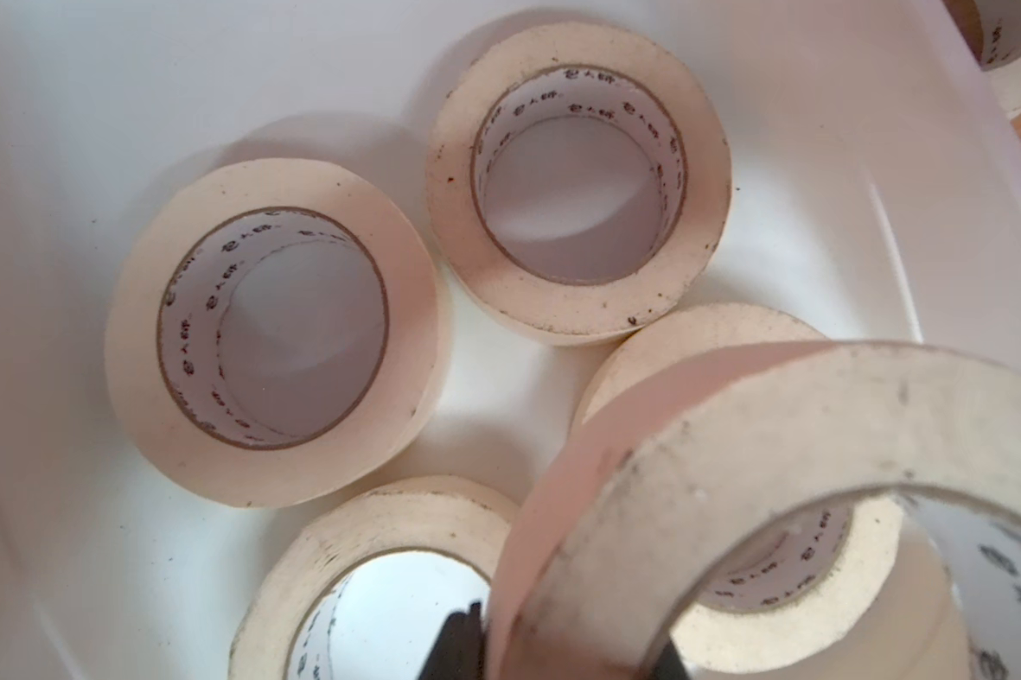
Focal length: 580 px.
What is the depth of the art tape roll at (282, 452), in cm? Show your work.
Real span ~ 11.6 cm
Edges: (121, 420), (423, 244)
Span in pixels = sqrt((423 - 121)**2 + (420 - 244)**2) = 350 px
Depth = focal length * real span / span in pixels = 580 * 11.6 / 350 = 19.2 cm
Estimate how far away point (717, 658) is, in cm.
18.6
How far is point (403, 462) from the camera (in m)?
0.230
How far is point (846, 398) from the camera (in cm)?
6.8
